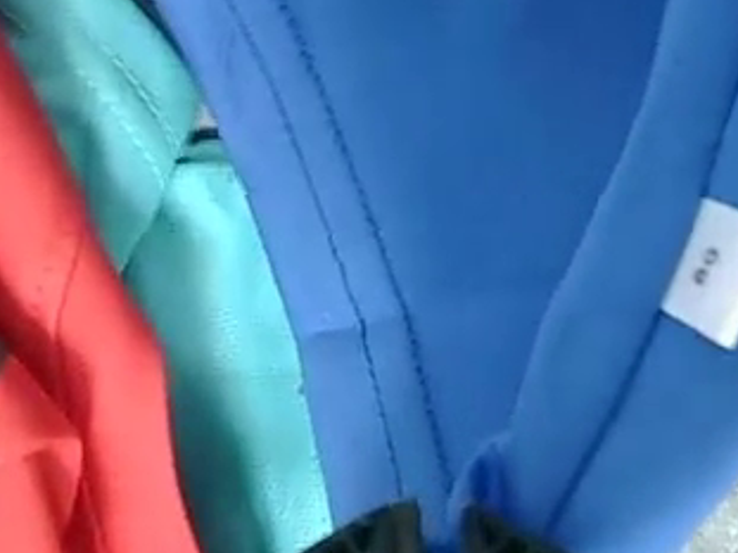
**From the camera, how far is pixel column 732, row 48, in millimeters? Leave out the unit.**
124

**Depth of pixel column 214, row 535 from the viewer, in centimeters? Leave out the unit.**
20.8

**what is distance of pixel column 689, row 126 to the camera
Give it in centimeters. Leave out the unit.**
12.6

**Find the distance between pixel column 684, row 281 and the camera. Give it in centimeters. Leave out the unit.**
12.8

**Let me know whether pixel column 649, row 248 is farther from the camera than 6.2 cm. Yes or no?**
Yes.

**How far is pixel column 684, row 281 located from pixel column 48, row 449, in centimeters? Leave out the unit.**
9.7

